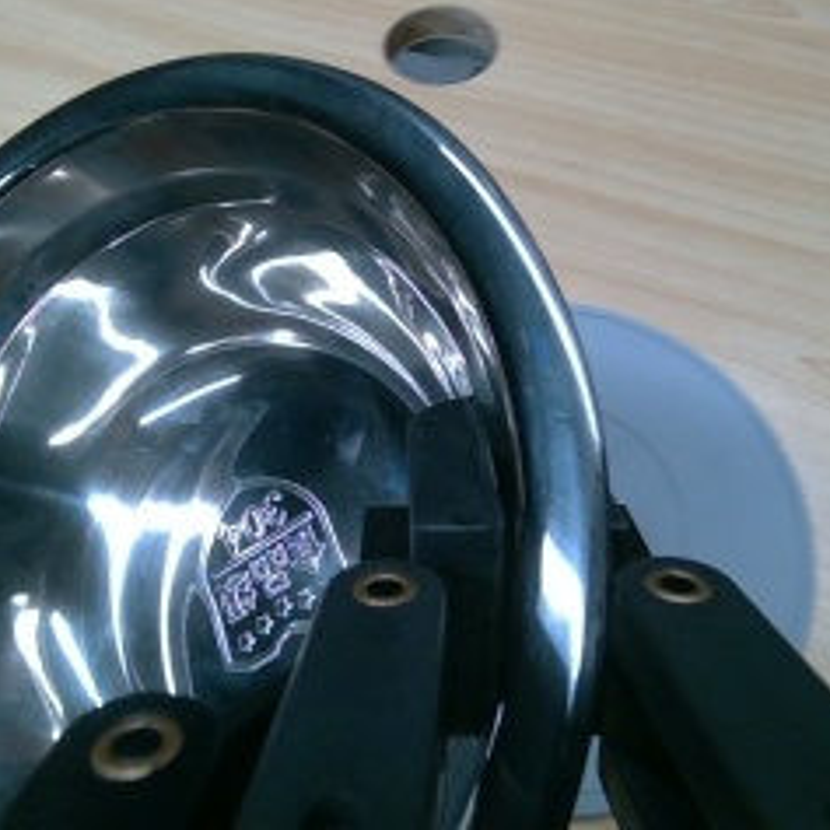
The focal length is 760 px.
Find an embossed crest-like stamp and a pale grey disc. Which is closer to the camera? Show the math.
Embossed crest-like stamp: at (274, 562), depth: about 15.8 cm
Pale grey disc: at (705, 478), depth: about 23.7 cm
Comparison: 15.8 < 23.7
Answer: embossed crest-like stamp
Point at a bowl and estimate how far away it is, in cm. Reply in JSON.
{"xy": [152, 464], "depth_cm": 17.0}
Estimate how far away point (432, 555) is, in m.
0.078
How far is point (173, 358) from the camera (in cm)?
17.0
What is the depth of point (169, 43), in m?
0.336
